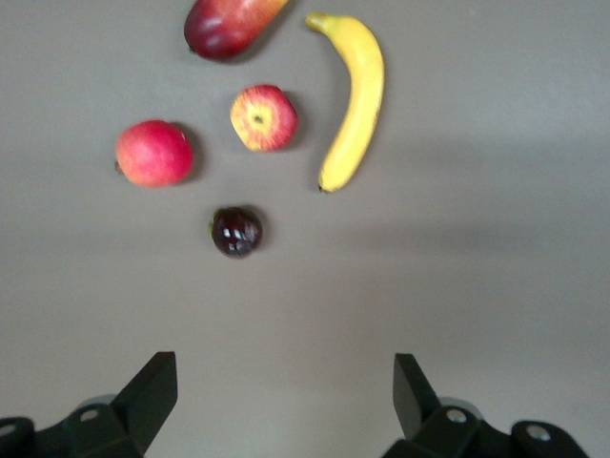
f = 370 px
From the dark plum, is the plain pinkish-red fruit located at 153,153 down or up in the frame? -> up
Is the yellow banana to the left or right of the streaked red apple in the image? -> right
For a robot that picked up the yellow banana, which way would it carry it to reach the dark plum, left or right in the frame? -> left
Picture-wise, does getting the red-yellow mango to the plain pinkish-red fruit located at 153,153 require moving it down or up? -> down
